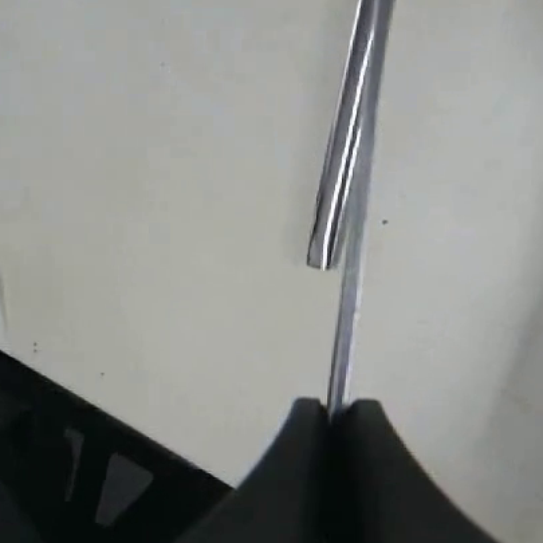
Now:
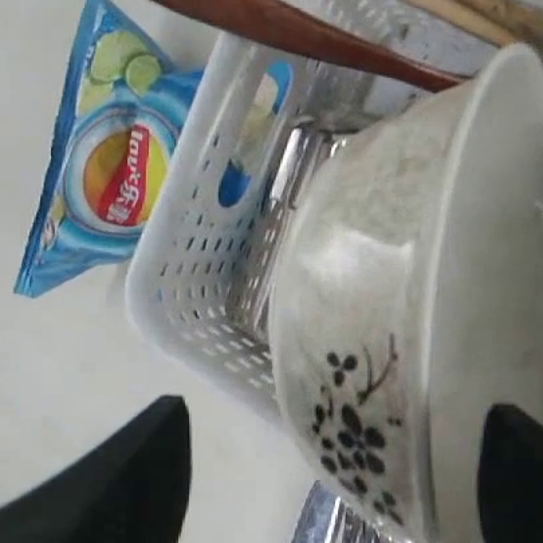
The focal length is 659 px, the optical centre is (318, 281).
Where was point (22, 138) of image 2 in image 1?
out of view
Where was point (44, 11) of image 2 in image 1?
out of view
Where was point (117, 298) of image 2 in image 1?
out of view
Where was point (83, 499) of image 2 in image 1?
on the gripper
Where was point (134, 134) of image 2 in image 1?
out of view
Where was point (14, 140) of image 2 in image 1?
out of view
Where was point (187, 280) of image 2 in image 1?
out of view
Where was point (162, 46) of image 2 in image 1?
out of view
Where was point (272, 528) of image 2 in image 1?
out of view
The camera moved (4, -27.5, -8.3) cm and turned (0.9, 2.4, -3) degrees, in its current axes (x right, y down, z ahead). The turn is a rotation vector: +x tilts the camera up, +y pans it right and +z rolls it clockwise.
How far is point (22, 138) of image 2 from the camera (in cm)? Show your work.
In image 1: out of view, so can't triangulate
Depth ≈ 35.8 cm
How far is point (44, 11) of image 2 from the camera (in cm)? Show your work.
In image 1: out of view, so can't triangulate
Depth ≈ 34.8 cm
